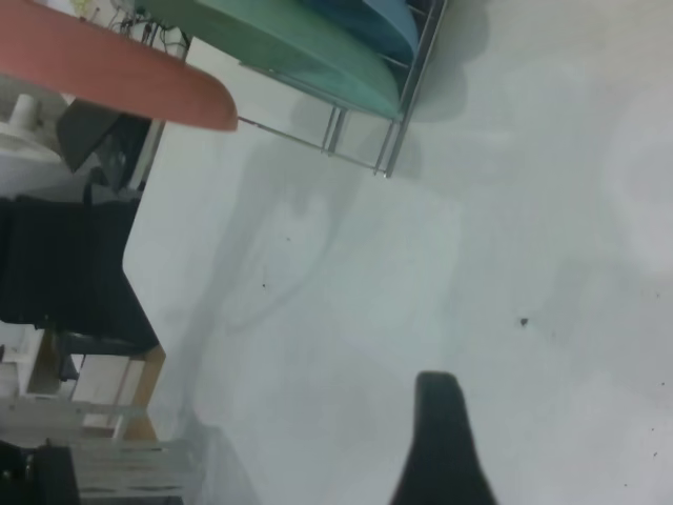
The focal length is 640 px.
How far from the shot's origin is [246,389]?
0.559m

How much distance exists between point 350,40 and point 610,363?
0.226m

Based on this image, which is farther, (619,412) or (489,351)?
(489,351)

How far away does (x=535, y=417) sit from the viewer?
0.317 meters

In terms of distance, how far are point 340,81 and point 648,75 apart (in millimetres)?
173

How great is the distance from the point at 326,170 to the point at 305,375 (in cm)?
16.5

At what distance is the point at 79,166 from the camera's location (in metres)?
1.437

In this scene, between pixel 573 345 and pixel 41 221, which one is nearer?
pixel 573 345

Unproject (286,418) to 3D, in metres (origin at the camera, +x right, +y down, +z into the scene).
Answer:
(-0.034, 0.125, 0.499)

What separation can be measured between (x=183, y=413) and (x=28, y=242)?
1.201 meters

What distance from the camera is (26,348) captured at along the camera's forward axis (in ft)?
12.990

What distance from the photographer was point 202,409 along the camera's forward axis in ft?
2.035

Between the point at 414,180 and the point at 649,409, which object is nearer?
the point at 649,409

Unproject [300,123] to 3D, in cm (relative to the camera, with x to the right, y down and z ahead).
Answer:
(-2.7, -12.0, 57.1)

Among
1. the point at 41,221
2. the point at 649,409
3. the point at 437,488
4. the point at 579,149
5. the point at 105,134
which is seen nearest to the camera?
the point at 437,488

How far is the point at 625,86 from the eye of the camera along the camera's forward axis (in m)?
0.311

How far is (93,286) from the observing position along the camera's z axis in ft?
5.651

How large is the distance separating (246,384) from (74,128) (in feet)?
3.871

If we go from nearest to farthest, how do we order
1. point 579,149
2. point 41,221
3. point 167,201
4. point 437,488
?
point 437,488 < point 579,149 < point 167,201 < point 41,221

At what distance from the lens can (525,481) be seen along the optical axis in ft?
1.031

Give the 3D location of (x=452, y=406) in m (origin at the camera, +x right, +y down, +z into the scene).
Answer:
(0.021, 0.025, 0.108)

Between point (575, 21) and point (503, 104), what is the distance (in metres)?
0.057

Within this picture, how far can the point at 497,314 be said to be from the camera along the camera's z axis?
1.145ft
